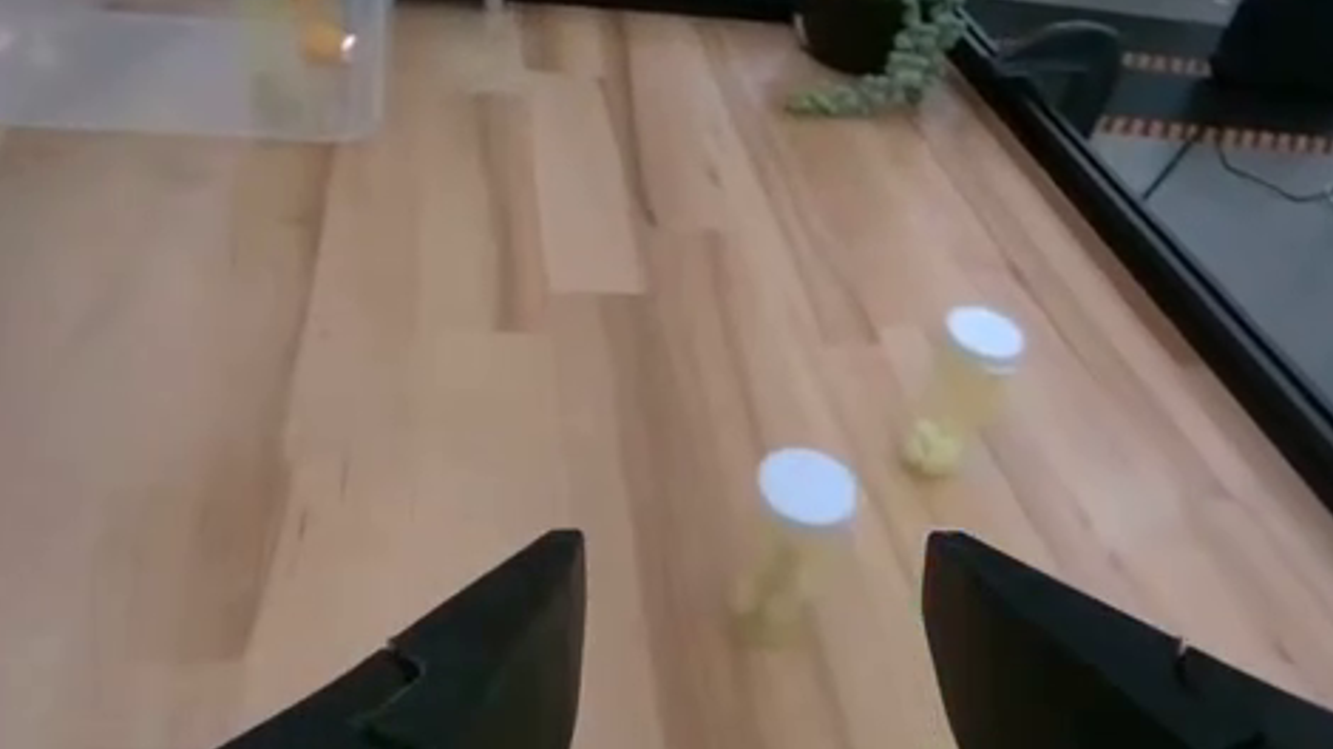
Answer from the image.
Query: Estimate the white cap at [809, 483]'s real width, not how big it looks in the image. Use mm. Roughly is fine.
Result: Approx. 25mm.
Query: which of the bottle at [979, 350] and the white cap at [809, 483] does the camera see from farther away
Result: The bottle.
